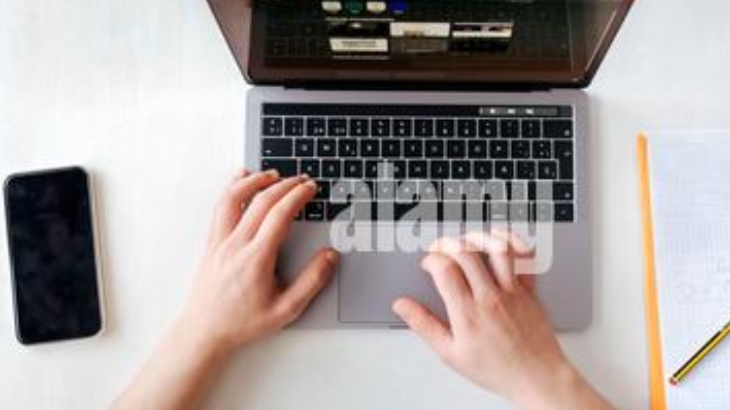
[INFO] depth to the smartphone seen at [52, 256]: 83.0cm.
[INFO] the laptop keyboard seen at [425, 161] range from camera: 83.7cm.
[INFO] the laptop screen seen at [419, 33] camera depth: 79.4cm.
[INFO] distance camera to the laptop hinge seen at [415, 87]: 84.7cm.
[INFO] depth reading for the spot at [568, 202]: 84.2cm.
[INFO] distance camera to the spot at [652, 27]: 87.1cm.
